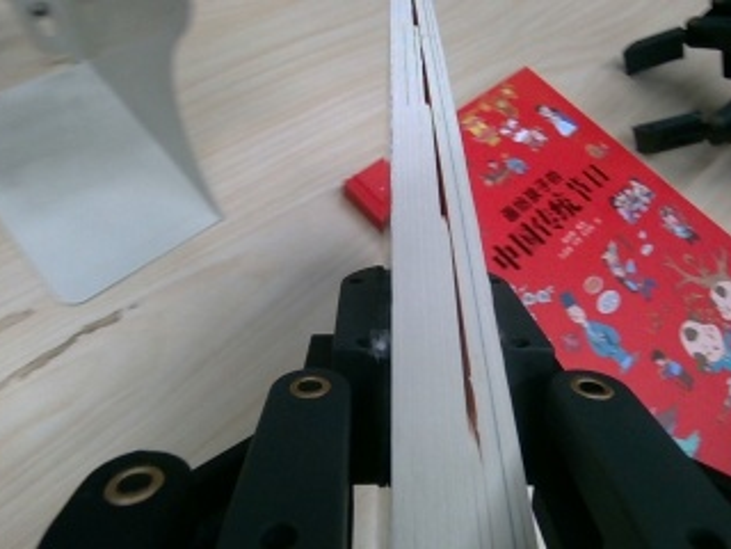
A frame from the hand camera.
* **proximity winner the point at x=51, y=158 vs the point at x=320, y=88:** The point at x=51, y=158.
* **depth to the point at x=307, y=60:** 0.328 m.
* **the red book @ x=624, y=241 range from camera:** 0.290 m.
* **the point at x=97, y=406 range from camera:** 0.214 m.
